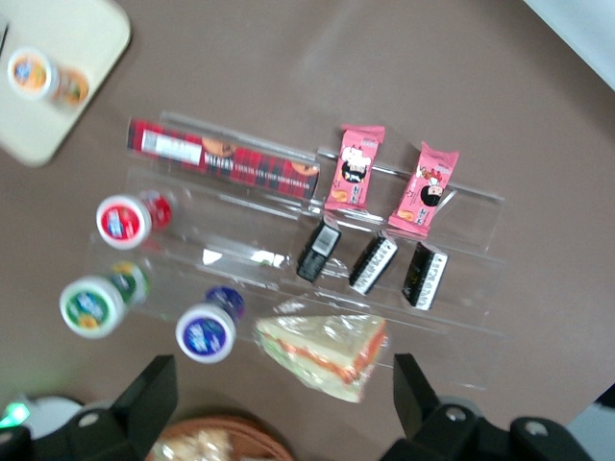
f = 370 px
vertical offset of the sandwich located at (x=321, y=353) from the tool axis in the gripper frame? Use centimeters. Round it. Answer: The TCP, moving up or down in the gripper's own frame to center on the sandwich located at (x=321, y=353), needs to go 10 cm down.
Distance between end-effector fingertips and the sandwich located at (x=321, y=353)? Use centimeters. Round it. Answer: The fingertips are 23 cm from the sandwich located at (x=321, y=353).
